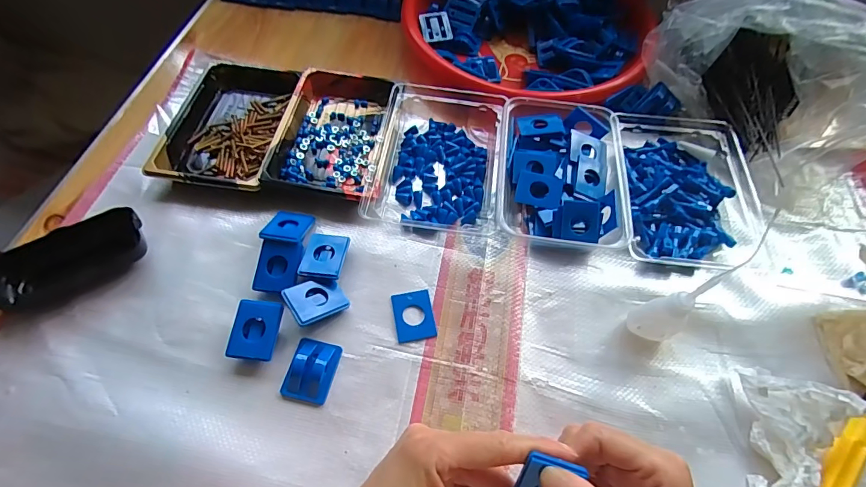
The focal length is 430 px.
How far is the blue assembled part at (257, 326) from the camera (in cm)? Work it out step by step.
Edge pixels: (262, 300), (247, 359)
Actual size ≈ 4.7 cm
Size in the image = sqrt((262 - 247)^2 + (359 - 300)^2) = 61 px
Distance from the camera = focal length * actual size / size in the image = 430 * 4.7 / 61 = 33.1 cm
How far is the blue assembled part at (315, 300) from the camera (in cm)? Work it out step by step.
Edge pixels: (290, 311), (341, 289)
Actual size ≈ 4.5 cm
Size in the image = sqrt((341 - 290)^2 + (311 - 289)^2) = 56 px
Distance from the camera = focal length * actual size / size in the image = 430 * 4.5 / 56 = 34.6 cm
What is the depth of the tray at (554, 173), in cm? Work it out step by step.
Edge pixels: (561, 102), (561, 247)
Actual size ≈ 13.7 cm
Size in the image = 247 - 102 = 145 px
Distance from the camera = focal length * actual size / size in the image = 430 * 13.7 / 145 = 40.6 cm
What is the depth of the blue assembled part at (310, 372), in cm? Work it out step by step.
Edge pixels: (321, 341), (300, 402)
Actual size ≈ 4.8 cm
Size in the image = sqrt((321 - 300)^2 + (402 - 341)^2) = 65 px
Distance from the camera = focal length * actual size / size in the image = 430 * 4.8 / 65 = 31.8 cm
